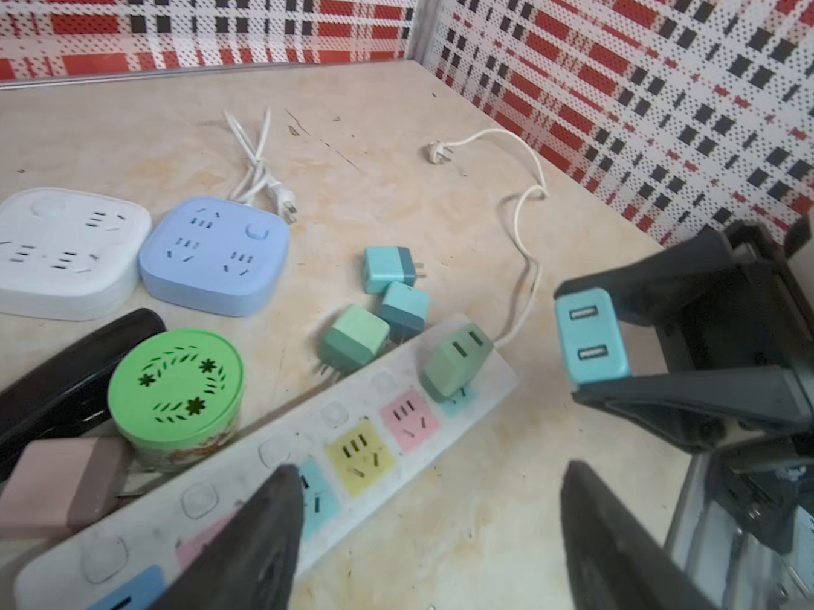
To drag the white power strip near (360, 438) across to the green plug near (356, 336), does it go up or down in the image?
up
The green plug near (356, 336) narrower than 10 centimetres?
yes
